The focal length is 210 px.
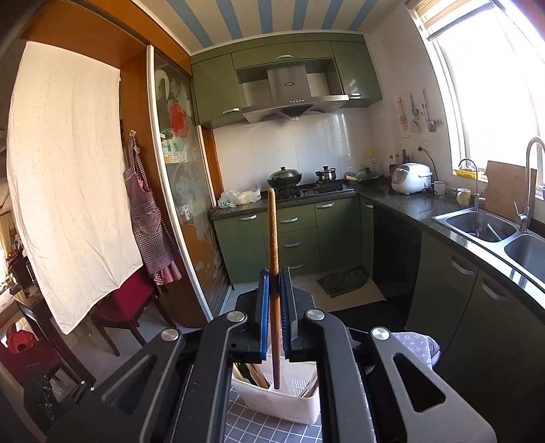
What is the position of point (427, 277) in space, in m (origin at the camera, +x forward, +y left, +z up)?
(0.782, -0.757, -0.252)

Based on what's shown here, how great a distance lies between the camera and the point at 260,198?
2010 millimetres

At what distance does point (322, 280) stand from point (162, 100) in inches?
79.26

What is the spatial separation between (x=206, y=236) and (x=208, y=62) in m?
1.645

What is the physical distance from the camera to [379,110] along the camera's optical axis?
66.62 inches

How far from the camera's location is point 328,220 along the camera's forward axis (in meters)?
1.742

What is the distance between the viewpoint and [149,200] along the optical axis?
1126 mm

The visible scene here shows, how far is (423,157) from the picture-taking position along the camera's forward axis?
1294 mm

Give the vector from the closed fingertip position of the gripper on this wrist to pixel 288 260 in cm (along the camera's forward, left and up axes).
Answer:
(175.0, -15.8, -28.2)

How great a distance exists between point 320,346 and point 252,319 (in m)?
0.029

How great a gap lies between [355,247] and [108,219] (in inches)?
75.99

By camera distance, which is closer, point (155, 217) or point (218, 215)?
point (155, 217)

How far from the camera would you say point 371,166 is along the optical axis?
1871 mm

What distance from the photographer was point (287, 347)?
6.5 cm

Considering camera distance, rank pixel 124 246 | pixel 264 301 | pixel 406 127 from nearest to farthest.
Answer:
pixel 264 301
pixel 124 246
pixel 406 127

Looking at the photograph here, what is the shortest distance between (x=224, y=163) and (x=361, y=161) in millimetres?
1498

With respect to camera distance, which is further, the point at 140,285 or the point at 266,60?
the point at 266,60

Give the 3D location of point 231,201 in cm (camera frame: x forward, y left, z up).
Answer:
(195.5, 36.7, 22.1)

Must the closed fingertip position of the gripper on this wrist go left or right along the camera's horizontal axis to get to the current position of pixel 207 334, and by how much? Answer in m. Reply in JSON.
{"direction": "left", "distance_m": 0.023}

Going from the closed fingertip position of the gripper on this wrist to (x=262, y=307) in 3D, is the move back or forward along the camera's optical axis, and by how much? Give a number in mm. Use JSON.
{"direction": "back", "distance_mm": 45}

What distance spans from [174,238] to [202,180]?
0.692m

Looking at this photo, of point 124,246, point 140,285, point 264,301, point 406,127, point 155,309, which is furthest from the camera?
point 155,309

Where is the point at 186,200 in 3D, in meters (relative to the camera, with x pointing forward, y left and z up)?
(1.413, 0.605, 0.177)

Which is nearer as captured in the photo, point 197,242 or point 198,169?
point 197,242

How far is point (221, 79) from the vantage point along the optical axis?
155.4cm

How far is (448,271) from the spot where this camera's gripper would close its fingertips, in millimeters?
885

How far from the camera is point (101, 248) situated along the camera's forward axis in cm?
84.2
